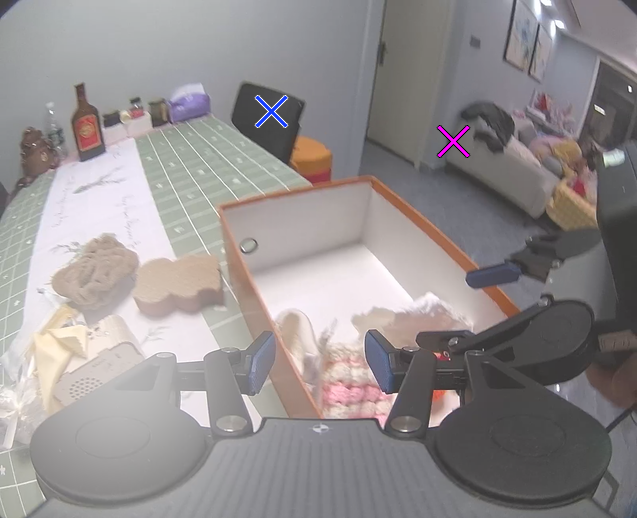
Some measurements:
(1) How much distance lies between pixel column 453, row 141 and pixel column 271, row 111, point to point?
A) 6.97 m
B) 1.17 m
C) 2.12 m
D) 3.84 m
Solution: C)
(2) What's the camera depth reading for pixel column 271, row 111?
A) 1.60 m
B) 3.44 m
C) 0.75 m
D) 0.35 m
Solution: C)
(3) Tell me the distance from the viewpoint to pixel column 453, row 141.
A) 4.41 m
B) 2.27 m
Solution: B)
